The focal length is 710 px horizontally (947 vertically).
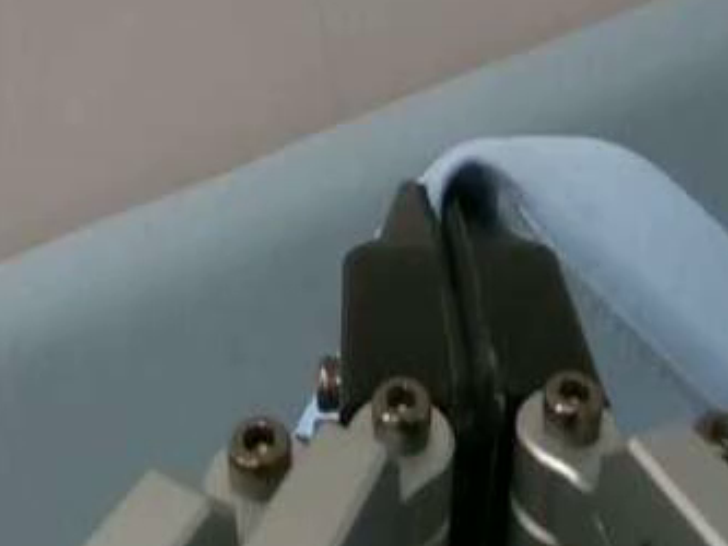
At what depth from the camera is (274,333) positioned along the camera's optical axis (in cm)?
58.2

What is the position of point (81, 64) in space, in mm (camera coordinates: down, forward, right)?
(-143, 638, -257)

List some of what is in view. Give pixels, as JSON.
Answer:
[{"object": "blue cloth", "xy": [632, 230]}]

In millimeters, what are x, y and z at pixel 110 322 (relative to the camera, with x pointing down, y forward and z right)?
(29, 566, -202)

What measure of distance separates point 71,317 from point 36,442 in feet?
0.27

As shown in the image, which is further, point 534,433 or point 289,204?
point 289,204

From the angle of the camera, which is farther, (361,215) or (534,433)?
(361,215)

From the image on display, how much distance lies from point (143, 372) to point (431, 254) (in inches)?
19.22

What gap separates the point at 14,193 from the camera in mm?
658

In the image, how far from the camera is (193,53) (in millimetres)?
654

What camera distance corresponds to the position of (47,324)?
1.849ft

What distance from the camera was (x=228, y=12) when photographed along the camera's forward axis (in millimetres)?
650

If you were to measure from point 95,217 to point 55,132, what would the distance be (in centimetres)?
6.9

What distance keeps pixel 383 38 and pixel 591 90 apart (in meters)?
0.20

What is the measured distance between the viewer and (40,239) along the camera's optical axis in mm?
671

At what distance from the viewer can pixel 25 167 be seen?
2.143 feet

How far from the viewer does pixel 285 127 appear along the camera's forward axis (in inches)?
27.06
